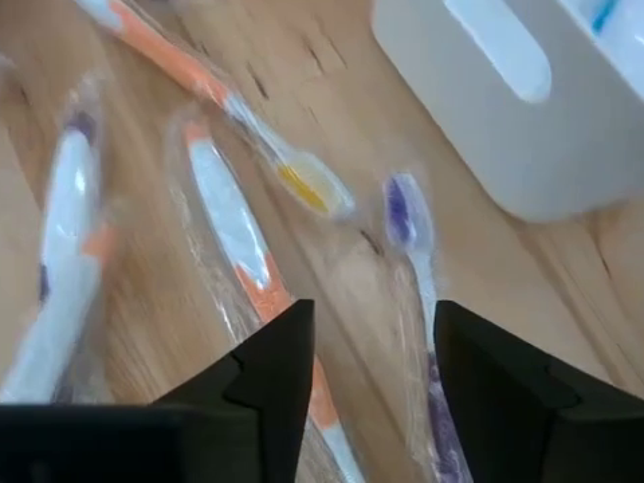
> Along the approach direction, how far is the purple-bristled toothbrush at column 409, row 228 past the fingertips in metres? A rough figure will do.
Something like 0.06 metres.
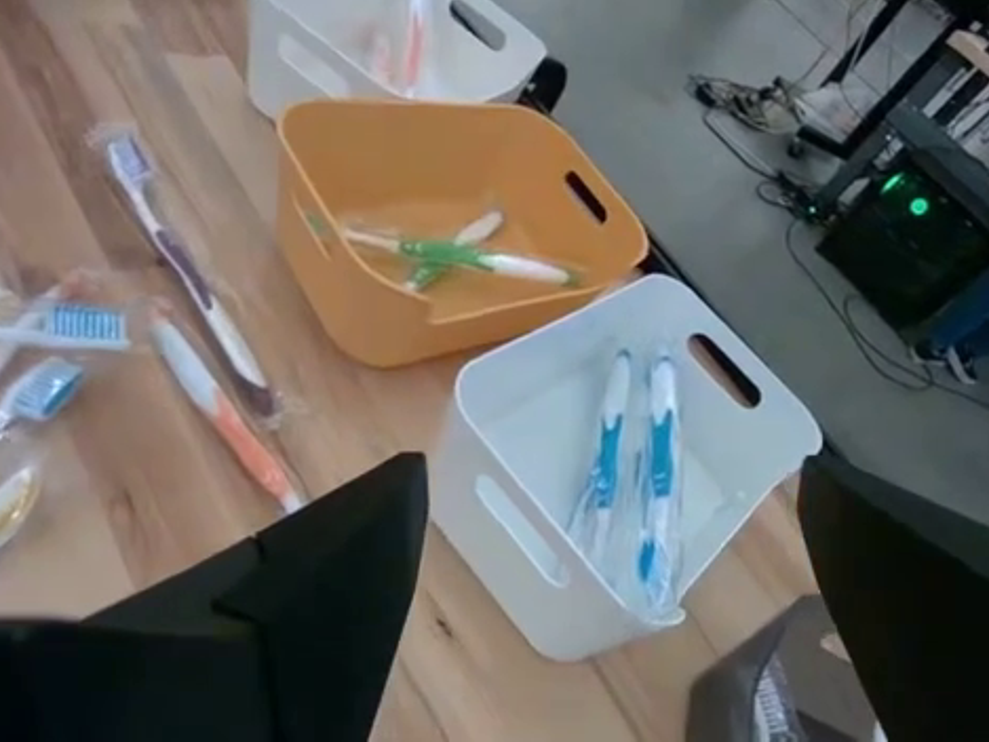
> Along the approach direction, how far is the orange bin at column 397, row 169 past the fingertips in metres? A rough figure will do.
Something like 0.36 metres.
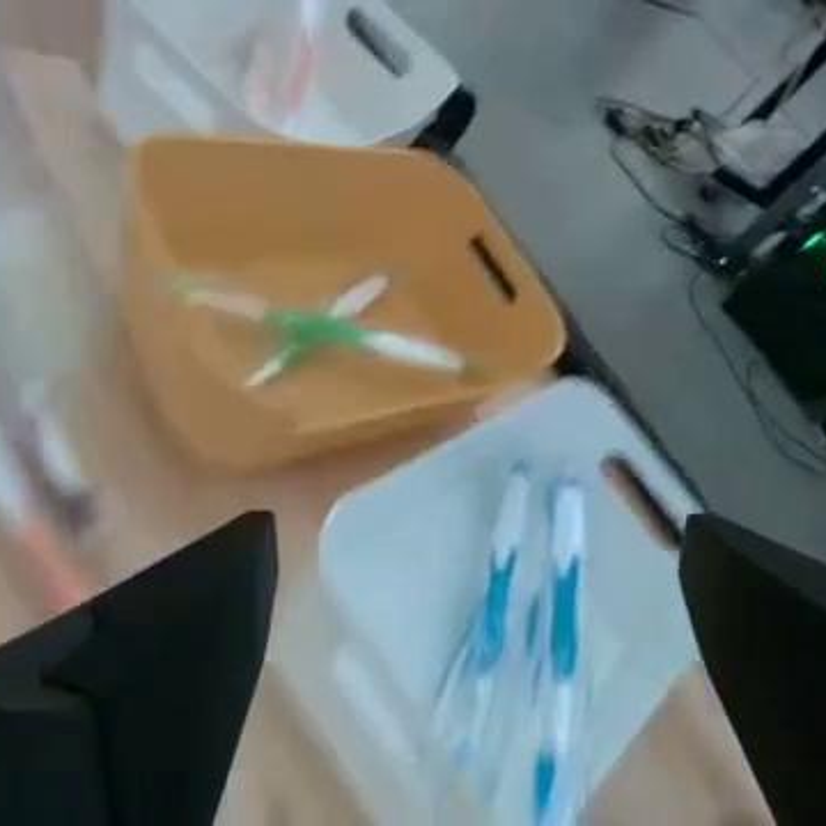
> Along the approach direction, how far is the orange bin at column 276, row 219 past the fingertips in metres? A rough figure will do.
Something like 0.31 metres.
